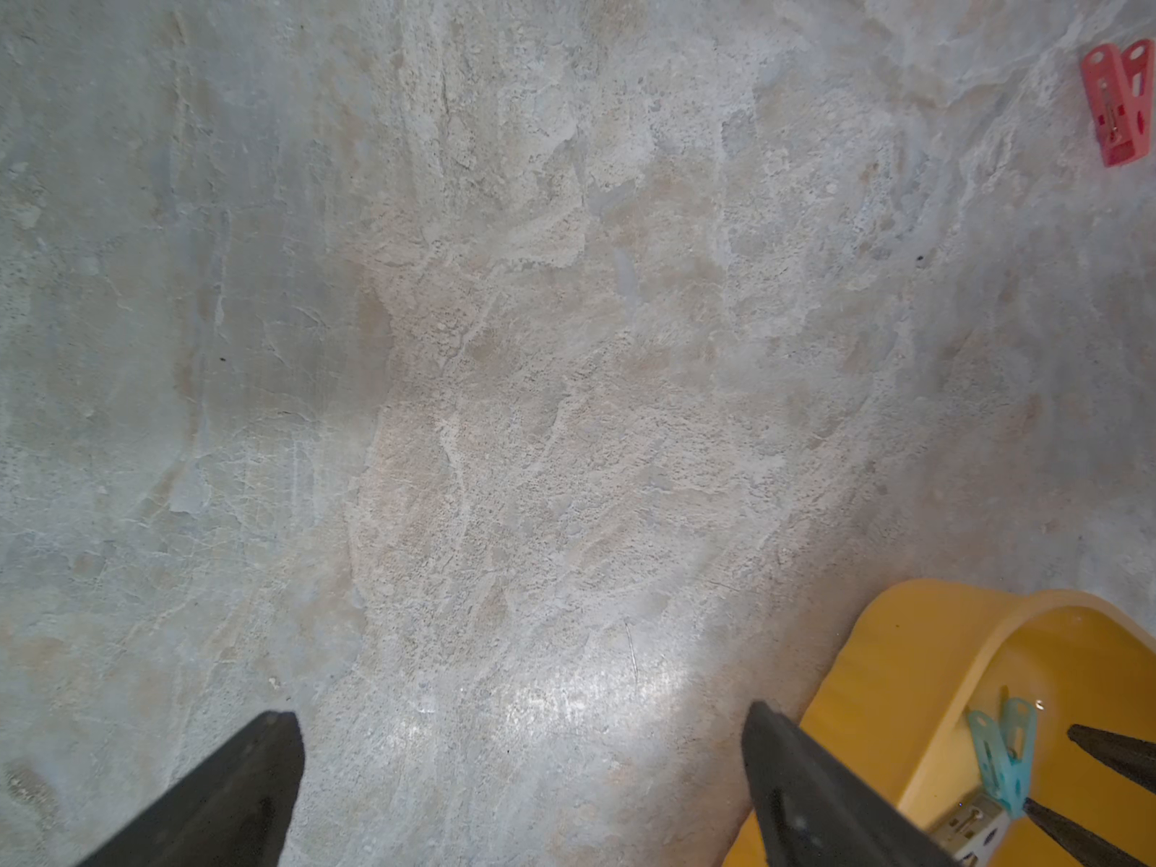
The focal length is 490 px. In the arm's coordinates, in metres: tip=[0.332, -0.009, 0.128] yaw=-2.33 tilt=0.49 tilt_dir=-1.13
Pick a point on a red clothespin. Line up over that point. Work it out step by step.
Red clothespin: pixel (1105, 61)
Going straight down, the gripper lands at: (479, 568)
Error right in the picture: about 0.320 m
Error up in the picture: about 0.232 m
Picture right, in the arm's axes = (cos(yaw), sin(yaw)) = (cos(-2.33), sin(-2.33)) = (-0.688, -0.725)
Picture up, in the arm's axes = (-sin(yaw), cos(yaw)) = (0.725, -0.688)
Move = error right * picture right + error up * picture up = 0.320 * (-0.688, -0.725) + 0.232 * (0.725, -0.688) = (-0.052, -0.392) m
Target = tip + move = (0.332, -0.009) + (-0.052, -0.392) = (0.280, -0.401) m
Distance to move = sqrt((-0.052)^2 + (-0.392)^2) = 0.395 m
Already lined up (within 0.02 m)? 0.395 >= 0.02, so no
